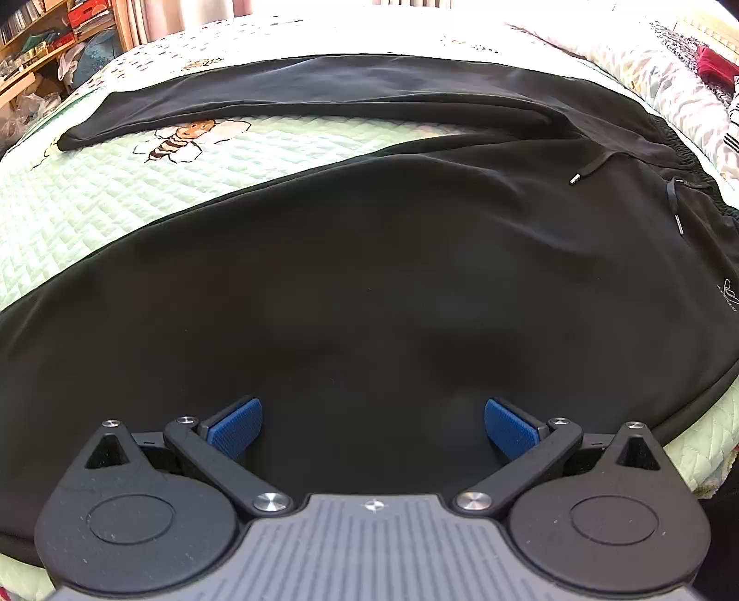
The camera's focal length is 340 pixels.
(1) What distance separates the black trousers at x=370, y=259 from the camera, in mm? Leave out the unit.
Solution: 181
(2) Does the camera see the spot at pixel x=148, y=317 from a shorter distance than the spot at pixel x=634, y=196?
Solution: yes
(3) What is the distance between the green quilt at x=93, y=204 and the spot at pixel x=233, y=315, measured point to point, in mm? Leave out the unit.
Solution: 222
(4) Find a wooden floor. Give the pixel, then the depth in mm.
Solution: no wooden floor in view
(5) Camera distance of the spot at pixel x=495, y=323, in mm? Leave out the unit.
Solution: 166
